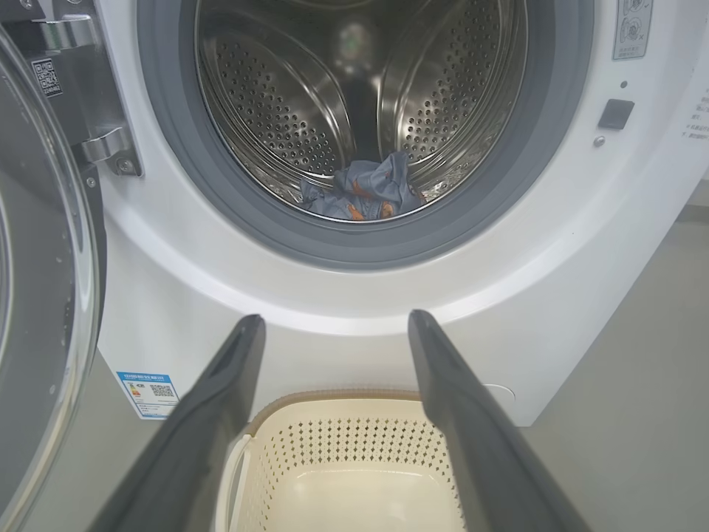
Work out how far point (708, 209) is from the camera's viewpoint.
~115.1cm

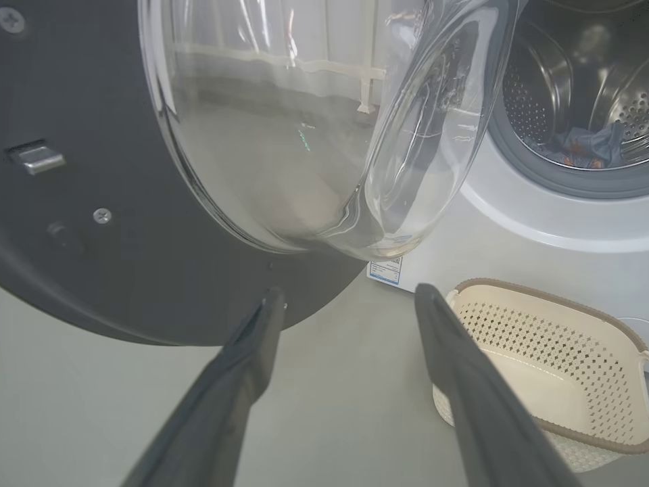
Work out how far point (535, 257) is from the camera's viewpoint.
~48.9cm

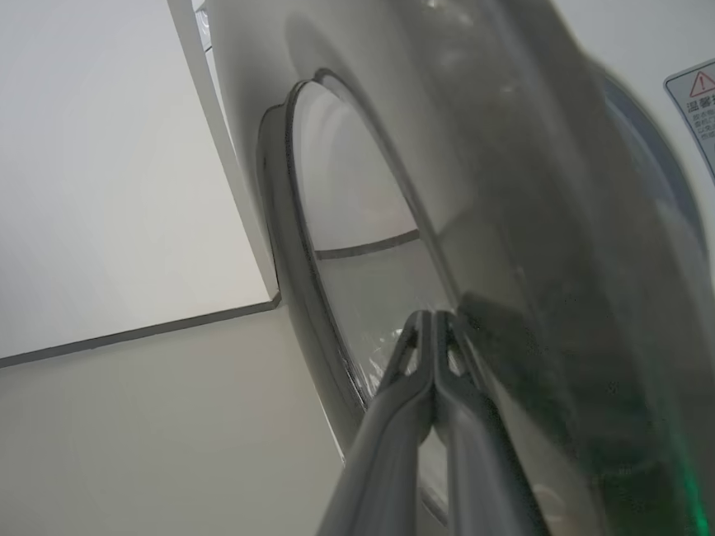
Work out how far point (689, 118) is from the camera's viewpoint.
~15.5cm

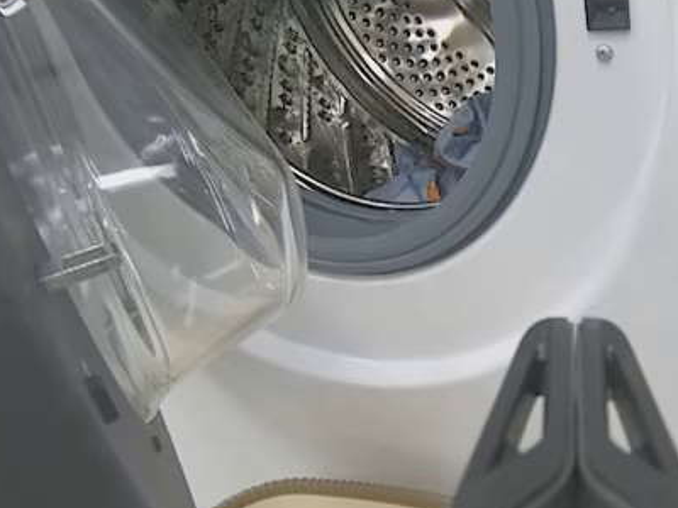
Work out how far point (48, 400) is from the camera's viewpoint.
~22.5cm

